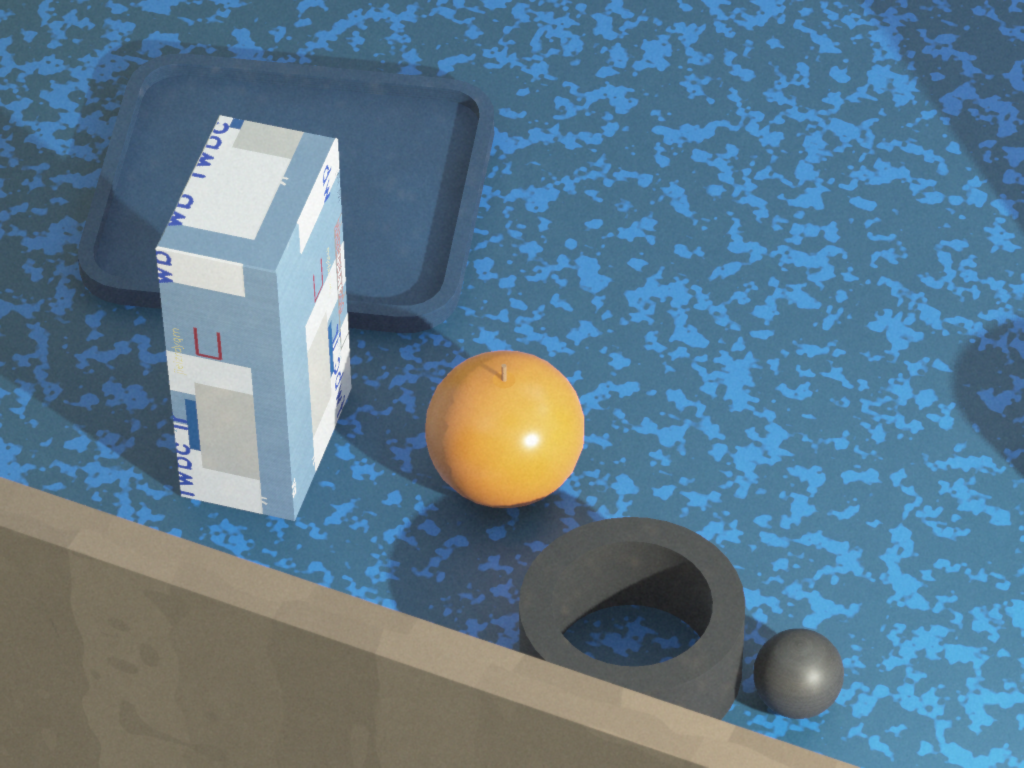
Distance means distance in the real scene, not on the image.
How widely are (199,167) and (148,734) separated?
51.9cm

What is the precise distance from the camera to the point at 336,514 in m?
2.088

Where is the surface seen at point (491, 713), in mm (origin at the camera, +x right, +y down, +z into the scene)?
(-7, 112, 1434)

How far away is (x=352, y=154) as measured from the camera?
2253 millimetres

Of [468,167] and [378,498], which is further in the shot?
[468,167]

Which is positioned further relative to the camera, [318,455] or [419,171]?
[419,171]

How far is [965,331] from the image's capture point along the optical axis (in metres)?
2.167

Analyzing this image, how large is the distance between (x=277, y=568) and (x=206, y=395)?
96mm

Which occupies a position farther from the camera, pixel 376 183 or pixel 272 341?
pixel 376 183

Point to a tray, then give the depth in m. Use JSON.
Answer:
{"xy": [385, 171], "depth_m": 2.244}

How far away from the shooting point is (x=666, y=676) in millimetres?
1956

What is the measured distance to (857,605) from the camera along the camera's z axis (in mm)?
2046

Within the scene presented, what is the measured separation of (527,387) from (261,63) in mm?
330

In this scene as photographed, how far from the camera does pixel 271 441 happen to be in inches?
80.46

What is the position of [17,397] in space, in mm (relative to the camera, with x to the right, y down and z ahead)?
(-251, 7, 2142)

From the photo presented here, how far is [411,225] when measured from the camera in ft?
7.274

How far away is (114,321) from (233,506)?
0.473ft

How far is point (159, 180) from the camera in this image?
2.241 metres
